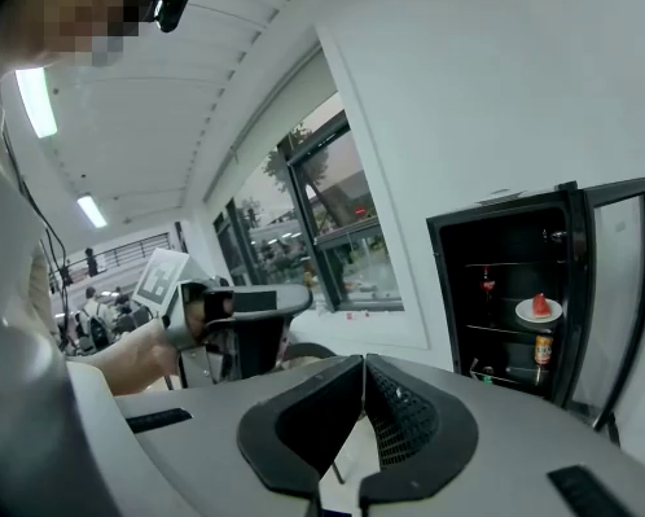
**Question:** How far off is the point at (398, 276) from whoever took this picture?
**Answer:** 0.99 metres

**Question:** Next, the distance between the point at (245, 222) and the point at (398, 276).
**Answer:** 2.38 metres

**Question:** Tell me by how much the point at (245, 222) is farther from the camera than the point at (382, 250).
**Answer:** 1.36 metres

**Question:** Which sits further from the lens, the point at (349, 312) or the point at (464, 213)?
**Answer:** The point at (349, 312)

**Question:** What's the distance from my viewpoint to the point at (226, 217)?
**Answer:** 3.15 metres

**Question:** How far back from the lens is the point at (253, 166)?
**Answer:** 2.12 metres

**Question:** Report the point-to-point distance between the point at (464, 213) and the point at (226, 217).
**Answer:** 3.41 metres

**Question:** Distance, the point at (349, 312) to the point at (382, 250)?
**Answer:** 0.66 metres

